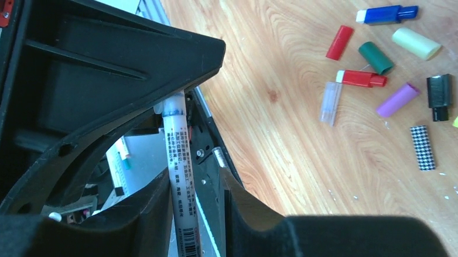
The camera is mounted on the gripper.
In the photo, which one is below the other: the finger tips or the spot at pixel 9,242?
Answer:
The spot at pixel 9,242.
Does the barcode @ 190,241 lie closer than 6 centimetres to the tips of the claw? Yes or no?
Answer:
Yes.
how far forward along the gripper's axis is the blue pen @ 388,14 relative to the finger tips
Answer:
124 millimetres.
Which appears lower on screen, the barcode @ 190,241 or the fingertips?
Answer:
The barcode @ 190,241.
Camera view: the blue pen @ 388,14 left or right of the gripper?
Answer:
Right.
